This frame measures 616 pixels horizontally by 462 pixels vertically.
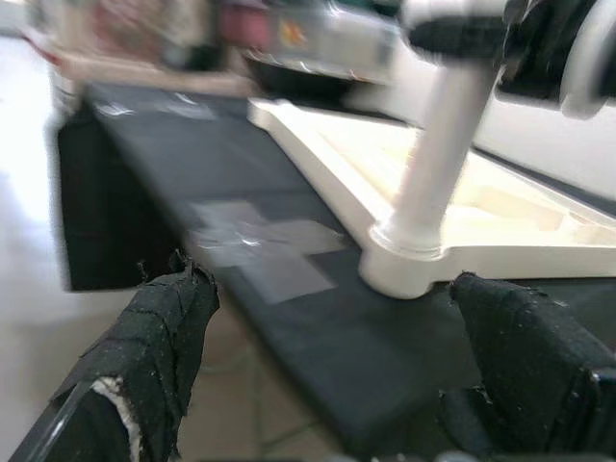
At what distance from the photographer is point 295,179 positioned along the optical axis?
1.414 feet

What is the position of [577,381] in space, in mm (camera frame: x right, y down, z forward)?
(43, 24, 63)

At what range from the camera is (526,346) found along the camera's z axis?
7.6 cm

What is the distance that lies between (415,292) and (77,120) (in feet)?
2.326

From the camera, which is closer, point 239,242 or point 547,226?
point 239,242

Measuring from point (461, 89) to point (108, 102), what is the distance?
0.540m

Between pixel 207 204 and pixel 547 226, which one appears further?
pixel 547 226

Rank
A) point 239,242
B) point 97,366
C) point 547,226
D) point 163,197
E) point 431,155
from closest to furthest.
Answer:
1. point 97,366
2. point 431,155
3. point 239,242
4. point 163,197
5. point 547,226

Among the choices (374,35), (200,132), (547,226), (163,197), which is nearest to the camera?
(163,197)

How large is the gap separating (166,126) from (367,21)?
0.630 meters

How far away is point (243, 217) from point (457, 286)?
0.248 meters

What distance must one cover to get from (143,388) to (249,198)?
0.310 m

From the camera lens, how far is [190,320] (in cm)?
8.6

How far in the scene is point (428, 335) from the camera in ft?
0.789

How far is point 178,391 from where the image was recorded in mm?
79

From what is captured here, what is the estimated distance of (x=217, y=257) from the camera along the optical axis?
275mm

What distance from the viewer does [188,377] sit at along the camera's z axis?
0.084m

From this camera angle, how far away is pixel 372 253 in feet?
0.865

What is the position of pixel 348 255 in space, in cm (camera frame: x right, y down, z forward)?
(2.9, 1.8, 31.0)

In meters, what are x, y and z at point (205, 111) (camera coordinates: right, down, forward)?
(-0.176, -0.202, 0.647)

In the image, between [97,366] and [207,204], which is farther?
[207,204]

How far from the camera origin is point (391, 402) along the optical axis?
189 millimetres
